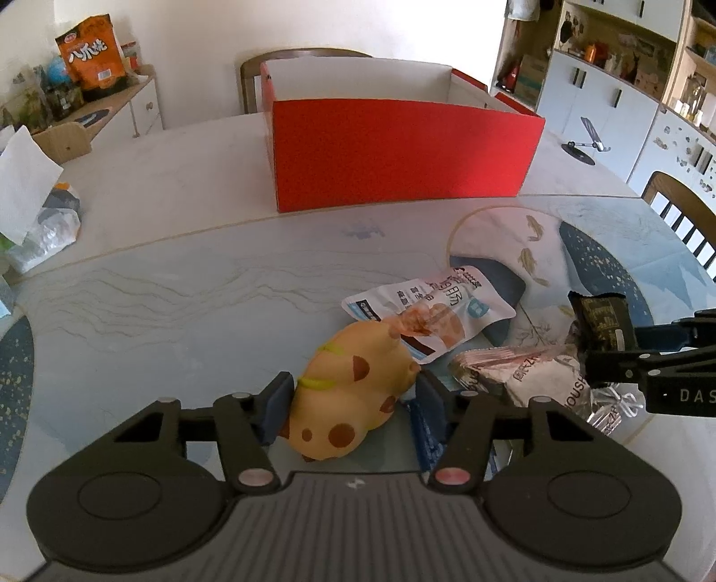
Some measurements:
Looking at this photo, what's the depth of the spotted yellow toy pig @ (349,394)? Round it. Answer: 14 centimeters
How far away from the viewer does the white sausage pouch @ (430,314) sit? Round it. Answer: 21 centimeters
Compute the norm of the vector from the white sausage pouch @ (430,314) to the spotted yellow toy pig @ (349,394). Round it. Answer: 10 centimeters
For a two-finger grasp, how wide is the spotted yellow toy pig @ (349,394)? Round it. Answer: 5 centimeters
